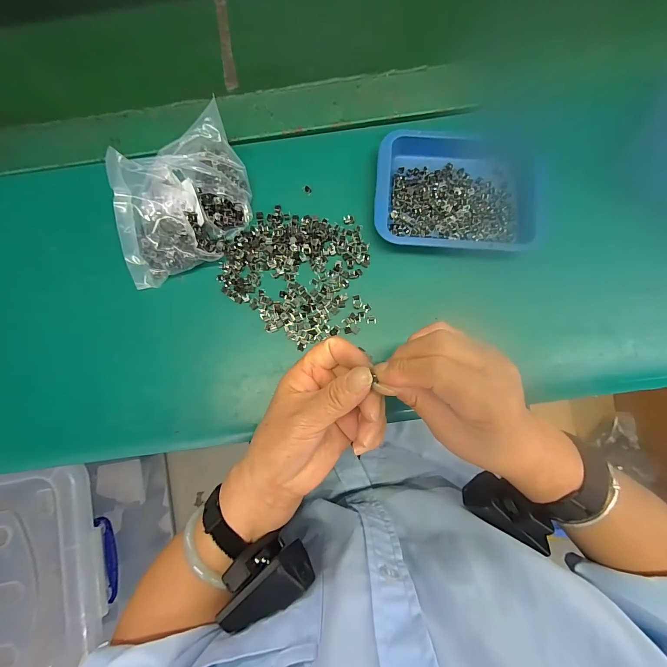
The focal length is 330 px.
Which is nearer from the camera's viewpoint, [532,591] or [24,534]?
[532,591]

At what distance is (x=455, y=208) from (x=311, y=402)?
24.0cm

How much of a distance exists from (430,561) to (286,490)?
4.56 inches

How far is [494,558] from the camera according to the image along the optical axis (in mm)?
228

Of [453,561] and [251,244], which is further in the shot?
[251,244]

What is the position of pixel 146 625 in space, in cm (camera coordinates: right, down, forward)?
(-14.2, 22.1, 25.0)

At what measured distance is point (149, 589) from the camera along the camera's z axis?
261mm

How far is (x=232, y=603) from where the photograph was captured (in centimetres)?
22.5

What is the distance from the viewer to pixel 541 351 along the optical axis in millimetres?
315

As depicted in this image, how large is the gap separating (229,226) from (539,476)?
33.2 cm

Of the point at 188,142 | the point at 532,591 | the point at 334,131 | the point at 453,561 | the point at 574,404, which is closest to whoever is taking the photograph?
the point at 532,591

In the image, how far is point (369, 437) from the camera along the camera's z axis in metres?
0.221

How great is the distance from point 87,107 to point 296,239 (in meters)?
0.717

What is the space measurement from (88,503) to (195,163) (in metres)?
0.709

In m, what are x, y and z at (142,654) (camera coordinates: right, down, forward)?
(-0.130, 0.217, 0.224)

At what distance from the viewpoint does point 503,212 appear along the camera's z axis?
1.067 feet

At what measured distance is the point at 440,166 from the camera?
33.6 cm

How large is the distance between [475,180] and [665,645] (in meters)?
0.358

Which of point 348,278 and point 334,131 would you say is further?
point 334,131

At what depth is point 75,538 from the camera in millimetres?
634

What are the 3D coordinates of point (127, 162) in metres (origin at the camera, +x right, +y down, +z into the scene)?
(-0.163, -0.135, 0.261)

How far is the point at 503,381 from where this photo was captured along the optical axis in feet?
0.606

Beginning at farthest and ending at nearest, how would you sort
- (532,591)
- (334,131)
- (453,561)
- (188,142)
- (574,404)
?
(574,404), (334,131), (188,142), (453,561), (532,591)
